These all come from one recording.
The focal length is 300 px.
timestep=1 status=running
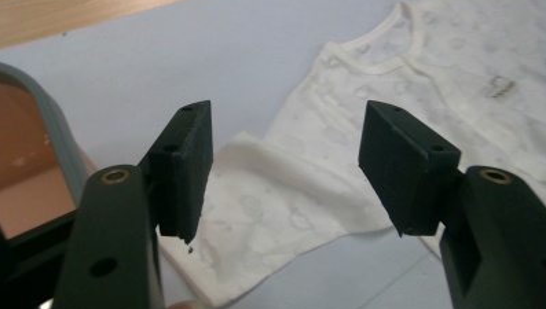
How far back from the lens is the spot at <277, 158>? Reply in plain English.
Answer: From the lens, the spot at <277, 158> is about 226mm away.
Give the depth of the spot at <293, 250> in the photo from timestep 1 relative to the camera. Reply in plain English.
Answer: The spot at <293, 250> in the photo from timestep 1 appears at a camera distance of 199mm.
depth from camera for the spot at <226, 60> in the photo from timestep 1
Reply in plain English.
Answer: From the lens, the spot at <226, 60> in the photo from timestep 1 is about 258mm away.
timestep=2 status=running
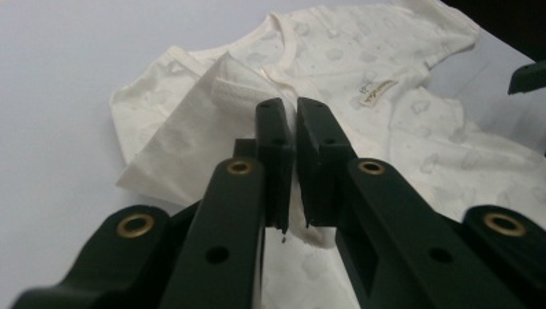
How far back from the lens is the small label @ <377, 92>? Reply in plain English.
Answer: Along the camera's viewing axis, the small label @ <377, 92> is 255mm out.
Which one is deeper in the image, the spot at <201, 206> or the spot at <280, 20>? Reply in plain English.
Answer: Ranking the spot at <280, 20> and the spot at <201, 206> by depth, the farther comes out as the spot at <280, 20>.
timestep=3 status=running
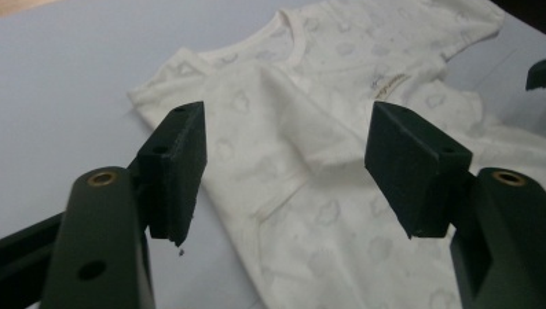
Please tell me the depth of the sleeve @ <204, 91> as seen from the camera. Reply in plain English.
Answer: Measured from the camera, the sleeve @ <204, 91> is 214mm away.
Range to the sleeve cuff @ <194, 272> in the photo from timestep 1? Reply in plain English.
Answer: The scene depth at the sleeve cuff @ <194, 272> in the photo from timestep 1 is 184mm.
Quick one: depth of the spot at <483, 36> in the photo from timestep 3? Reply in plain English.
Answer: The estimated depth of the spot at <483, 36> in the photo from timestep 3 from the camera is 325mm.
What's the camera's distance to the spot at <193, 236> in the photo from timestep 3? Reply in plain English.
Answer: From where the picture was taken, the spot at <193, 236> in the photo from timestep 3 is about 176mm away.
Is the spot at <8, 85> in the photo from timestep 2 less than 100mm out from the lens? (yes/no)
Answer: no
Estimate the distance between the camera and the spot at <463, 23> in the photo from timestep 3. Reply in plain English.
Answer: The camera is separated from the spot at <463, 23> in the photo from timestep 3 by 330mm.
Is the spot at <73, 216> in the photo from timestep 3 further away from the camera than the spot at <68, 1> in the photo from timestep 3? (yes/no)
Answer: no
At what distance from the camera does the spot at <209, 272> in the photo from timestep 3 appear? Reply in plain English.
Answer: The estimated depth of the spot at <209, 272> in the photo from timestep 3 from the camera is 168mm.
